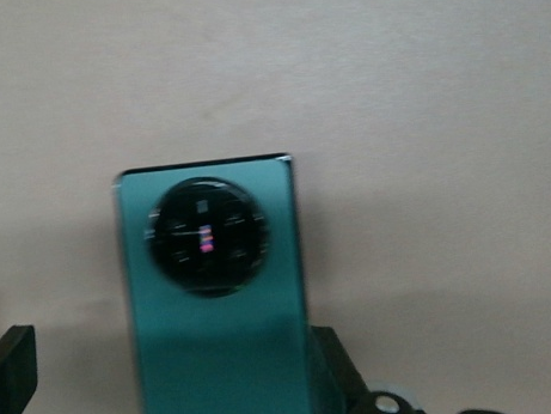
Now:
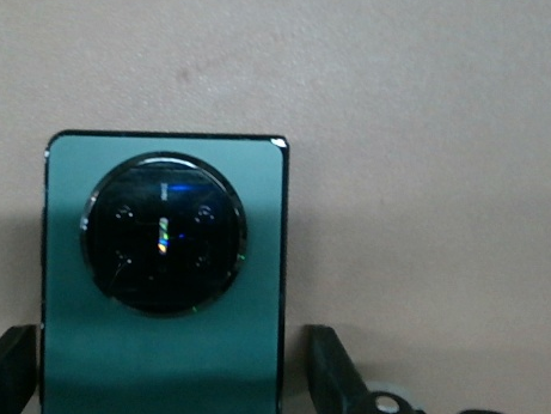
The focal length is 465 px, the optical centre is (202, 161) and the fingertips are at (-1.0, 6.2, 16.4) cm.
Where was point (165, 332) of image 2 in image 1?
[217, 307]
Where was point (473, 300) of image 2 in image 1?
[464, 260]
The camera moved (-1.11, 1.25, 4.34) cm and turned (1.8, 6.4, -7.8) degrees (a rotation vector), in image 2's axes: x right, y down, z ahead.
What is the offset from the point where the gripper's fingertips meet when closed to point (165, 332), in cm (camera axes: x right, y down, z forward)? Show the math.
Same point in image 1: (217, 307)
Lens distortion: small
Corrected for the turn = (217, 307) rotated by (-1.8, -6.4, 7.8) degrees = (144, 321)
Disparity in x = 144 − 165 = -21 px
Pixels from centre = 144 − 202 = -58 px
Depth = (focal length × move right − pixels from centre × move ahead) ÷ disparity = (465 × (-1.11) − (-58) × 4.34) ÷ (-21) = (-516.15 − (-251.72)) ÷ (-21) = -264.43 ÷ (-21) = 12.6 cm
Right of the camera = (x − centre x) × depth ÷ focal length = (165 − 202) × 12.6 ÷ 465 = -1.0 cm
Down from the camera = (y − centre y) × depth ÷ focal length = (332 − 161) × 12.6 ÷ 465 = 4.6 cm
Offset = (right, down, depth) − fingertips = (-1.0, 4.6, 12.6) − (-1.0, 6.2, 16.4) = (0.0, -1.6, -3.8) cm
Would closing now pinch that exact spot? no
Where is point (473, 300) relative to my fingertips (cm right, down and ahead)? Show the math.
Same point in image 1: (464, 260)
Lens distortion: small
Corrected for the turn = (464, 260) rotated by (-1.8, -6.4, 7.8) degrees = (386, 300)
Disparity in x = 386 − 473 = -87 px
Pixels from centre = 386 − 202 = 184 px
Depth = (focal length × move right − pixels from centre × move ahead) ÷ disparity = (465 × (-1.11) − 184 × 4.34) ÷ (-87) = (-516.15 − 798.56) ÷ (-87) = -1314.71 ÷ (-87) = 15.1 cm
Right of the camera ≈ 8.9 cm
Down from the camera ≈ 4.6 cm
Offset = (right, down, depth) − fingertips = (8.9, 4.6, 15.1) − (-1.0, 6.2, 16.4) = (9.9, -1.6, -1.3) cm
Would closing now pinch that exact spot? no
